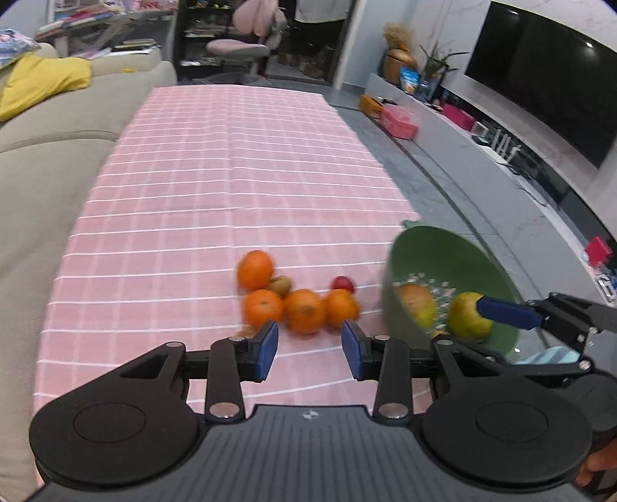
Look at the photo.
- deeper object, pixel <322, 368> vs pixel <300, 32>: Pixel <300, 32>.
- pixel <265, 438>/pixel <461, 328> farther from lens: Pixel <461, 328>.
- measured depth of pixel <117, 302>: 273 millimetres.
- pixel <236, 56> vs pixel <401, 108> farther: Pixel <401, 108>.
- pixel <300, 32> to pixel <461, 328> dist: 3834 millimetres.
